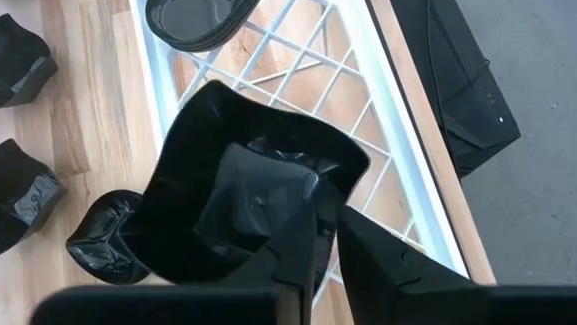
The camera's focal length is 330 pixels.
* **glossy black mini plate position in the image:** column 245, row 190
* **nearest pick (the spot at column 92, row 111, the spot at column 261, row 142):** spot at column 261, row 142
